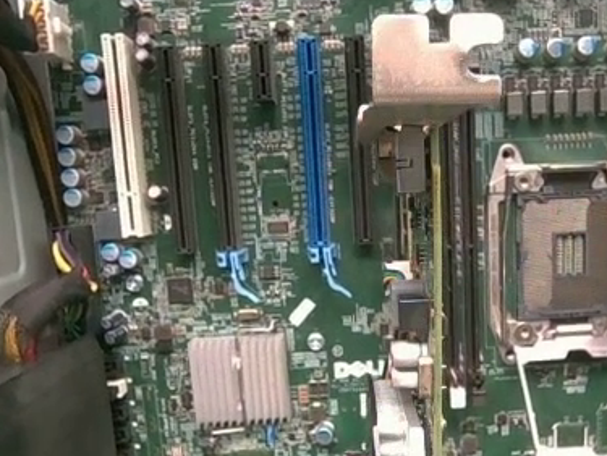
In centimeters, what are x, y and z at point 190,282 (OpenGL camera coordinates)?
(-5.2, -2.6, -30.1)

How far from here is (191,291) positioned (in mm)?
301

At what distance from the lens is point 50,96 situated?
30.2 cm

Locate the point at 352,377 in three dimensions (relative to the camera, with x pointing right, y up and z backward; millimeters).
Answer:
(23, -72, -300)

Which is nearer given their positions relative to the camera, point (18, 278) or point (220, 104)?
point (18, 278)

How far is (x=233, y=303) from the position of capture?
302 millimetres

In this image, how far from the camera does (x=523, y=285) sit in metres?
0.29

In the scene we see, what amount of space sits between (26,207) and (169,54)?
0.296 feet

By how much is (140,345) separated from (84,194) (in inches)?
2.89

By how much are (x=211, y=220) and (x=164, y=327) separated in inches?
2.16

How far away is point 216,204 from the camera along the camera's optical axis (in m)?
0.30

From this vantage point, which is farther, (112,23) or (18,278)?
(112,23)

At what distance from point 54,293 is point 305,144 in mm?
122

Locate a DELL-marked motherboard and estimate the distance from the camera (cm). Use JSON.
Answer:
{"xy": [275, 301], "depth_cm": 30.0}

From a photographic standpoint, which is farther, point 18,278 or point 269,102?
point 269,102

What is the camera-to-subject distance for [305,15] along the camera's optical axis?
291 mm

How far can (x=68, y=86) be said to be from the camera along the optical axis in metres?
0.30

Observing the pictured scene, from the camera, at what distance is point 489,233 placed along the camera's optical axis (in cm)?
29.0
